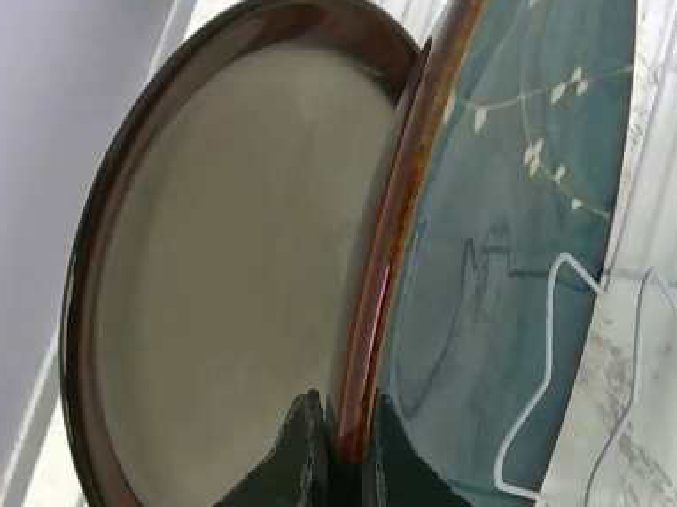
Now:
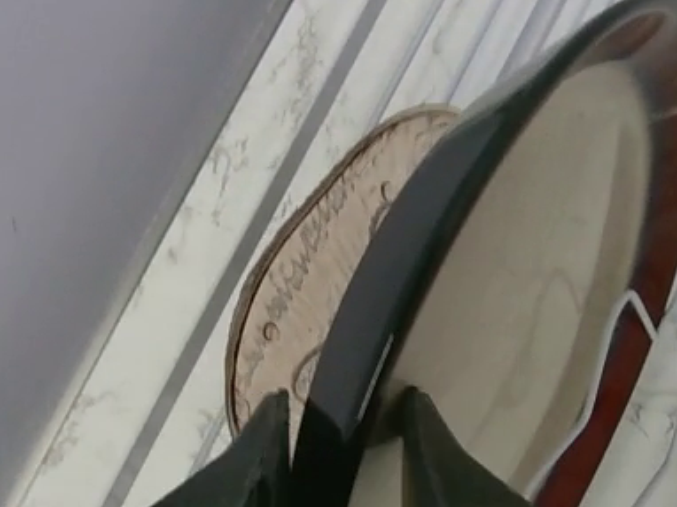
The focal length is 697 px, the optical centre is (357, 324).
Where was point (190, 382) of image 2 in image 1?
hidden
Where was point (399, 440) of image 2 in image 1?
moved
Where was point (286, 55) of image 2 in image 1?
hidden
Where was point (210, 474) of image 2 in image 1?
on the gripper
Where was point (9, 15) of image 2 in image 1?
out of view
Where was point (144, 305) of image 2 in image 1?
hidden
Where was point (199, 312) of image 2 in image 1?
hidden
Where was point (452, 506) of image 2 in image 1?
on the gripper
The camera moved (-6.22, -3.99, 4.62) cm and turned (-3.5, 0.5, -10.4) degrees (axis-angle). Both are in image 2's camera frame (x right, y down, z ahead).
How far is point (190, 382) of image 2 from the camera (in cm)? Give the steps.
Match in image 1: hidden, so can't triangulate
Depth ≈ 36.5 cm
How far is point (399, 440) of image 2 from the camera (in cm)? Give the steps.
Match in image 1: it moved, so can't triangulate
Depth ≈ 14.1 cm
